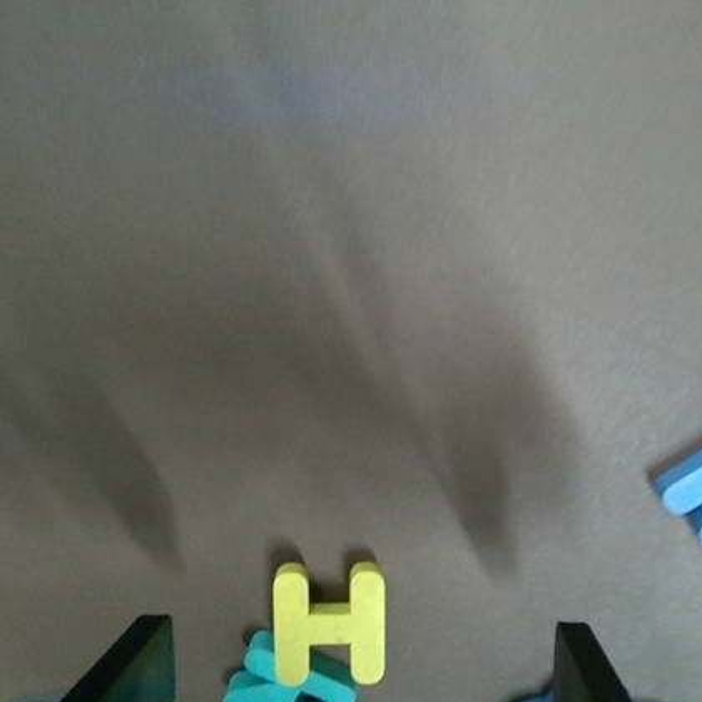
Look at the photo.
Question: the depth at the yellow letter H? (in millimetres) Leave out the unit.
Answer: 174

